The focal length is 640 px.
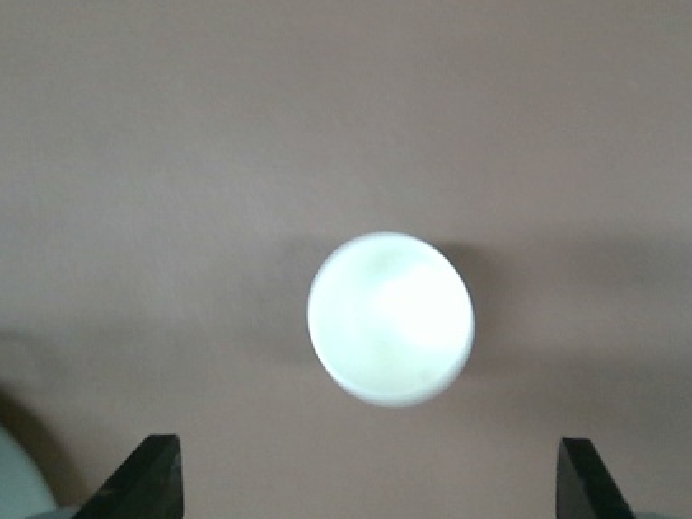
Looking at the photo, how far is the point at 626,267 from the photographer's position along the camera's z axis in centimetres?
35.9

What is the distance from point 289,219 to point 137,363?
0.420 ft

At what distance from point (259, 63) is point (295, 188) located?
0.262 feet

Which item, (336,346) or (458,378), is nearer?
(336,346)

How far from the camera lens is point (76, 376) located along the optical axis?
41.2cm

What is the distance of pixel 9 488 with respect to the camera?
36.9 centimetres

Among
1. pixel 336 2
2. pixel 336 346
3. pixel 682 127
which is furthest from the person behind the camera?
pixel 336 2

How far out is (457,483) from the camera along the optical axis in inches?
14.86

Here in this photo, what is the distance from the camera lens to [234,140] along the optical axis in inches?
15.50

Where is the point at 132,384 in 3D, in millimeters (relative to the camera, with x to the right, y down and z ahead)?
(-129, 76, 407)

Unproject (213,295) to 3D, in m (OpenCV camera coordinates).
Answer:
(-0.079, 0.022, 0.398)

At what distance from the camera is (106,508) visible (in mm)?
125

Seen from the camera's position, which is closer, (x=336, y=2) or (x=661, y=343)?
(x=661, y=343)

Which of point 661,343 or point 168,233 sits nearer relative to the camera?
point 661,343

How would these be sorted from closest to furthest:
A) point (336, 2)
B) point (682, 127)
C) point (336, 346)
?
point (336, 346) < point (682, 127) < point (336, 2)

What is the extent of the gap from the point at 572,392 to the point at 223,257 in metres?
0.223

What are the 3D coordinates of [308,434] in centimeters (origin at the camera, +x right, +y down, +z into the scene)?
(-2.1, 10.4, 39.1)

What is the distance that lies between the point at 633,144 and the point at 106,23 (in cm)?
33.0

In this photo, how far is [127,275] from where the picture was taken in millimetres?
406

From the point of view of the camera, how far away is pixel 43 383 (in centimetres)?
41.5

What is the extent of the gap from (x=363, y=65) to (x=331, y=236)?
105mm

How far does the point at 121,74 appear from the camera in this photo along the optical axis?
404mm

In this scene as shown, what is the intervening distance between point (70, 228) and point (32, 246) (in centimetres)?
2.7
